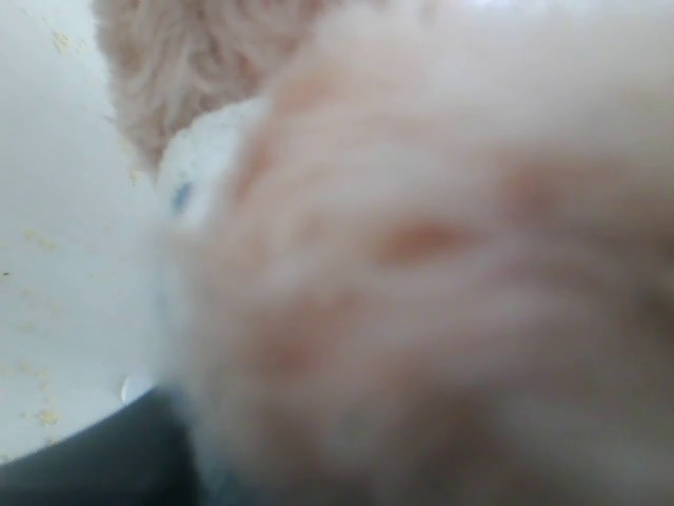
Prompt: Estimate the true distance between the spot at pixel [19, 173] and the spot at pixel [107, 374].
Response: The estimated distance from the spot at pixel [107, 374] to the spot at pixel [19, 173] is 9.0 cm.

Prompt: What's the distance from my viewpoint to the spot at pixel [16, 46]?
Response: The spot at pixel [16, 46] sits 21.9 cm from the camera.

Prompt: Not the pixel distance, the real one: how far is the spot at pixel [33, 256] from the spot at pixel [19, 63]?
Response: The spot at pixel [33, 256] and the spot at pixel [19, 63] sit about 8.2 cm from each other.

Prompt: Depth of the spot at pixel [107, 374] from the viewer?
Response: The depth of the spot at pixel [107, 374] is 22.4 cm.

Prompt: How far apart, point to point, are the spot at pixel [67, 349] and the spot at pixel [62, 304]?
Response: The spot at pixel [62, 304] lies at a distance from the spot at pixel [67, 349] of about 1.8 cm.

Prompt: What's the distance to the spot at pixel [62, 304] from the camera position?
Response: Seen from the camera, the spot at pixel [62, 304] lies at a depth of 21.2 cm.

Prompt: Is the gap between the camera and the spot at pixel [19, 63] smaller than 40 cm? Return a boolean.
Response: true

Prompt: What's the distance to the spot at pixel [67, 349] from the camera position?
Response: The depth of the spot at pixel [67, 349] is 20.9 cm.

